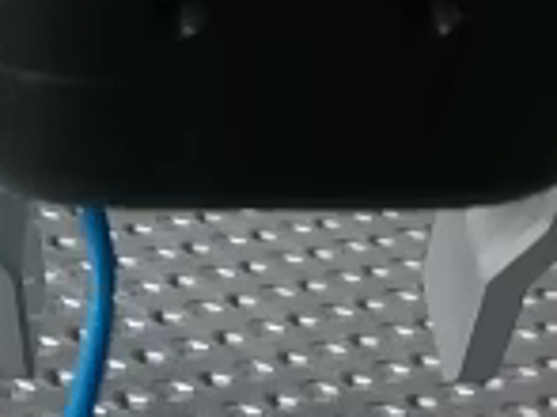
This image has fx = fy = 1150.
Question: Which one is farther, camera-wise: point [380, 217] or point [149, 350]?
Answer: point [380, 217]

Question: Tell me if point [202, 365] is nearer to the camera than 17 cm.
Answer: Nope

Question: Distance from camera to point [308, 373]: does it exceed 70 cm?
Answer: Nope

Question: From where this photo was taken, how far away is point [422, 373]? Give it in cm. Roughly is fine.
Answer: 35

